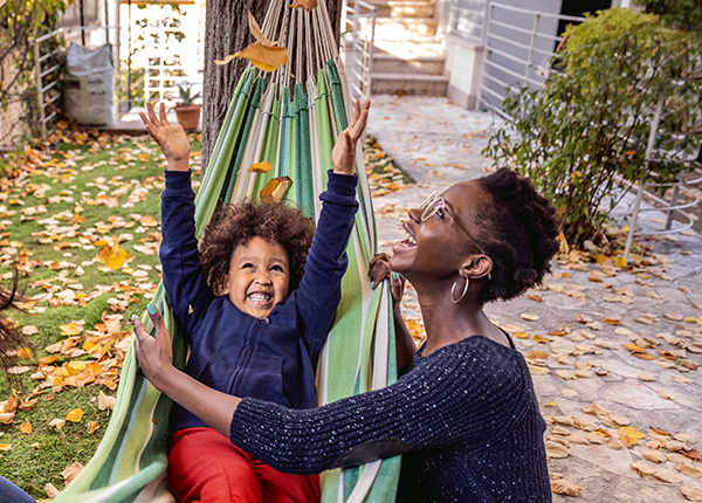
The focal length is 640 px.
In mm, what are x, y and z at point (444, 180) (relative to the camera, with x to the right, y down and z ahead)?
(714, -543, 4879)

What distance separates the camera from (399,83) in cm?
814

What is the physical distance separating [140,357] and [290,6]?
1.15 m

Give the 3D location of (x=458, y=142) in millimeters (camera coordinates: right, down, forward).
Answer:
(1026, -1048, 6090)

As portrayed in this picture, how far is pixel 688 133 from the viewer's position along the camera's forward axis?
3520 mm

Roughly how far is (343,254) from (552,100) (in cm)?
248

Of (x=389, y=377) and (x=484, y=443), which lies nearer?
(x=484, y=443)

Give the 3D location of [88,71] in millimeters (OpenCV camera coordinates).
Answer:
(-2324, -1589, 5625)

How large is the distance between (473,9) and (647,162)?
5.09 meters

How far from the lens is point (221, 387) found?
1.46 metres

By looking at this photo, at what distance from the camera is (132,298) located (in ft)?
9.52

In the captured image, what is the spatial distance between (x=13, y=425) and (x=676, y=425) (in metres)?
2.27

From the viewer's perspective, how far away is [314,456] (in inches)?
43.6

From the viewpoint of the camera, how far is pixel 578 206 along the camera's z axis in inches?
146

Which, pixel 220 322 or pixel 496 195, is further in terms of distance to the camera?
pixel 220 322

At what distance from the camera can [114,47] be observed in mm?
7324

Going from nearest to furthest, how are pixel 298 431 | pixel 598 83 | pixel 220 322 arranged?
pixel 298 431, pixel 220 322, pixel 598 83

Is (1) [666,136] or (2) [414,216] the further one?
(1) [666,136]

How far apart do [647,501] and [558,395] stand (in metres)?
0.56

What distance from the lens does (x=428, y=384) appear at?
1.10m

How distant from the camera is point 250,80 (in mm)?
1956

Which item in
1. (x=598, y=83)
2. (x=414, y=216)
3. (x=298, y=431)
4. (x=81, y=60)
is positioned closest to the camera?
(x=298, y=431)

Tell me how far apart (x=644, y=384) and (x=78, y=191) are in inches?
143
